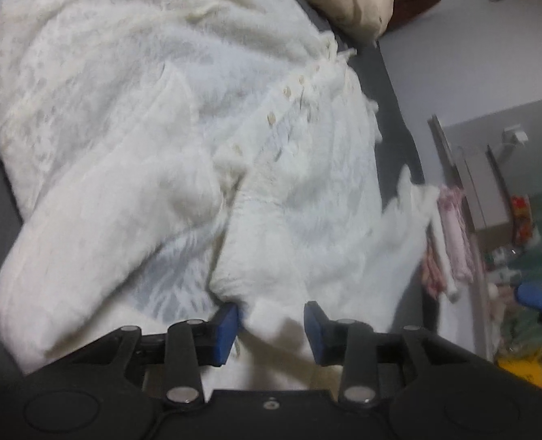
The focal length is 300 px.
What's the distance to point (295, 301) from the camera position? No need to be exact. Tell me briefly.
Roughly 173 millimeters.
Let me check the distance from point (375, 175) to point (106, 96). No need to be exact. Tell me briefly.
387 millimeters or so.
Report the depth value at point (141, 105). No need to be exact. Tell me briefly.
132 millimeters or so.
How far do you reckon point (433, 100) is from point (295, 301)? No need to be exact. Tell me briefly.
Looks like 1356 millimeters.
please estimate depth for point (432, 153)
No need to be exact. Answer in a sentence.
Point (432, 153) sits about 1032 millimeters away.
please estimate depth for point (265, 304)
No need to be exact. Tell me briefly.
Depth: 158 millimeters.
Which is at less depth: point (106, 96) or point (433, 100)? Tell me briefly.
Should be point (106, 96).
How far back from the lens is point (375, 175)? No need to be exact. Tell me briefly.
About 427 millimeters from the camera.
